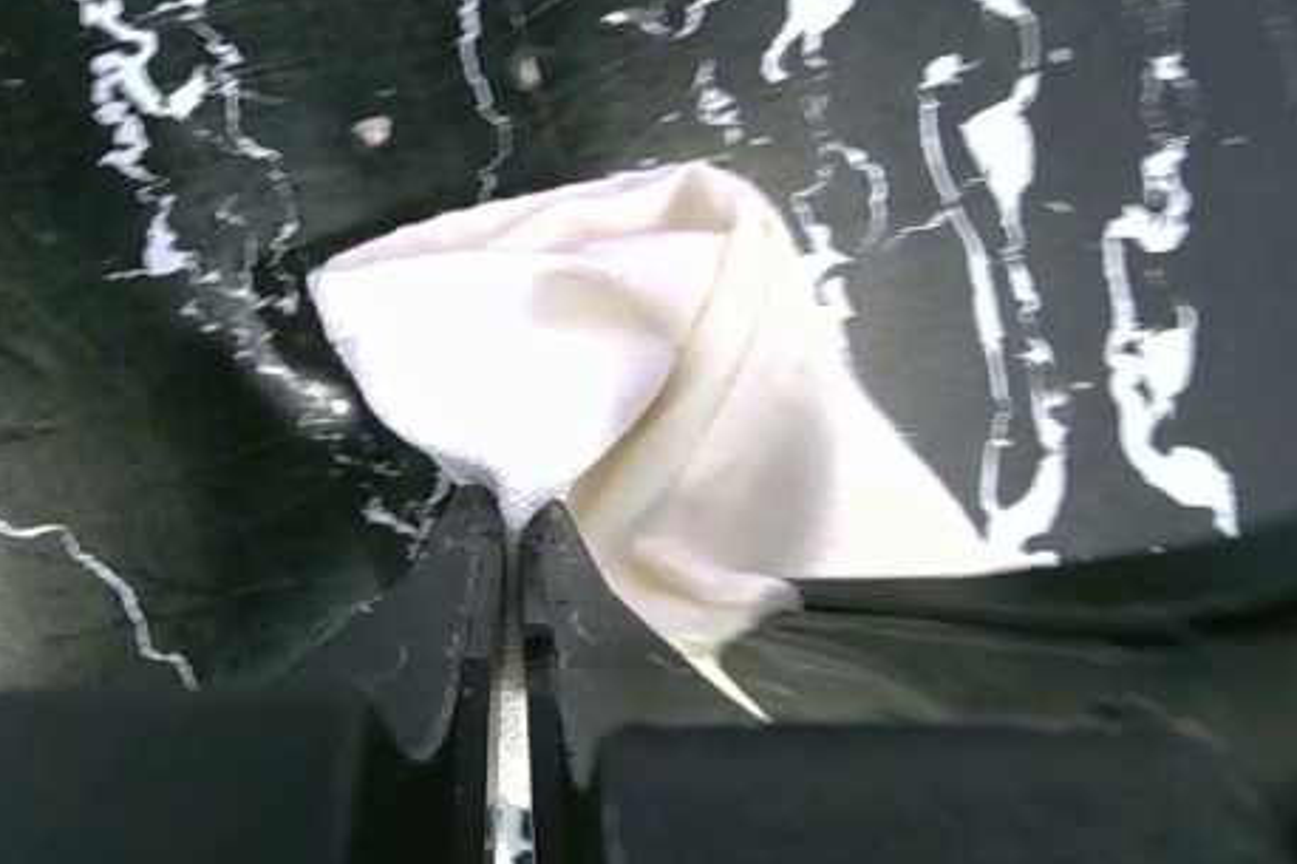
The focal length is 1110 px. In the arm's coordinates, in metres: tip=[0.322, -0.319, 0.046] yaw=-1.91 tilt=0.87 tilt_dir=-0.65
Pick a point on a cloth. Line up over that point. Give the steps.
Cloth: pixel (610, 347)
Where the gripper would land: (518, 525)
Error right in the image ≈ 0.015 m
Error up in the image ≈ 0.023 m
Image right, in the arm's axes = (cos(yaw), sin(yaw)) = (cos(-1.91), sin(-1.91)) = (-0.333, -0.943)
Image up, in the arm's axes = (-sin(yaw), cos(yaw)) = (0.943, -0.333)
Move = error right × image right + error up × image up = 0.015 × (-0.333, -0.943) + 0.023 × (0.943, -0.333) = (0.017, -0.022) m
Goal = tip + move = (0.322, -0.319) + (0.017, -0.022) = (0.339, -0.341) m
Length of the move = √(0.017² + (-0.022)²) = 0.028 m
Lined up already (within 0.02 m)? 0.028 ≥ 0.02, so no
